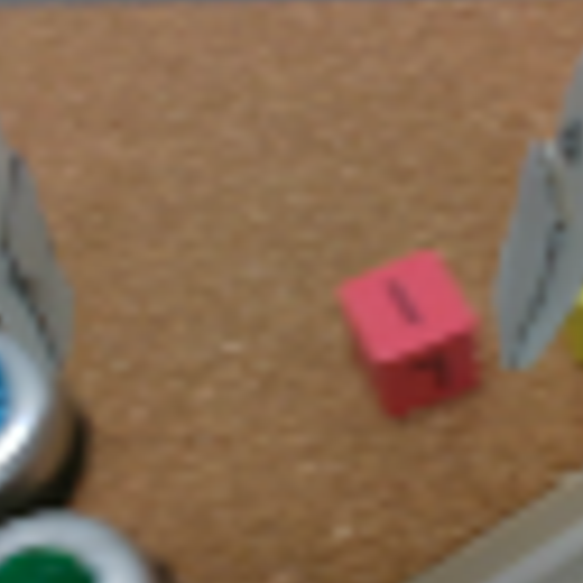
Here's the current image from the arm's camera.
[request] Hey, which is nearer the camera, the surface at (384, 60) or the surface at (106, 319)?
[reply] surface at (106, 319)
[request] Distance of the surface at (78, 13) relative to the surface at (448, 198), in centimetres?
[reply] 22
[request] Depth of the surface at (448, 198) from the viewer, in centimetres?
[reply] 37
[request] Which one's further back, the surface at (78, 13) or the surface at (32, 365)?
[reply] surface at (78, 13)
[request] Depth of the surface at (189, 106) from the viewer, in centimetres?
[reply] 43
[request] what depth is the surface at (310, 198) at
[centimetres]
[reply] 39
